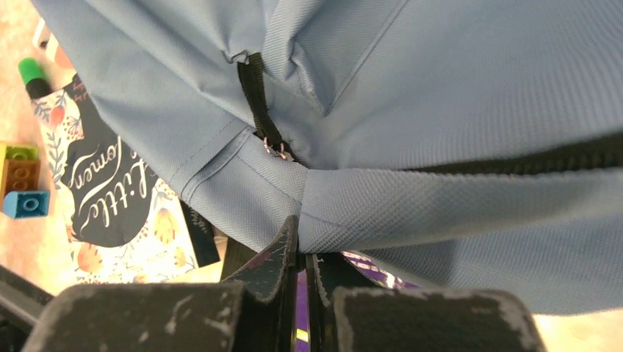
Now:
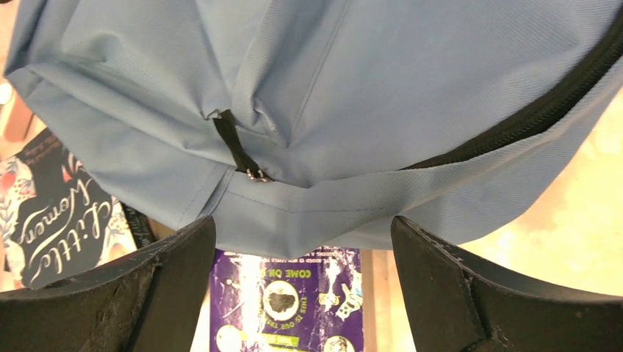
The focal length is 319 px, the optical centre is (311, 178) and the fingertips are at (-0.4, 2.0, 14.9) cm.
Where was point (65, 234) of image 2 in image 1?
[112, 186]
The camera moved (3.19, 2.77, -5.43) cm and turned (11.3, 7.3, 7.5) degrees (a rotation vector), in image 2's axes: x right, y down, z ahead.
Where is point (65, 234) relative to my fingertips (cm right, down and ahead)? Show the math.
Match in image 1: (112, 186)
Lens distortion: small
Corrected for the turn = (112, 186) rotated by (-11.3, -7.3, -7.5) degrees = (49, 287)
Parallax in y = 287 − 234 = 53 px
Pixels from centre = 287 − 178 = 109 px
Depth = (focal length × move down − pixels from centre × move ahead) / parallax = (319 × 2.77 − 109 × (-5.43)) / 53 = (883.63 − (-591.87)) / 53 = 1475.5 / 53 = 27.8 cm
Right of the camera ≈ -21.8 cm
Down from the camera ≈ 5.0 cm
Offset = (right, down, depth) − fingertips = (-21.8, 5.0, 27.8) − (-0.4, 2.0, 14.9) = (-21.4, 3.0, 12.9) cm
Between the fingers? no
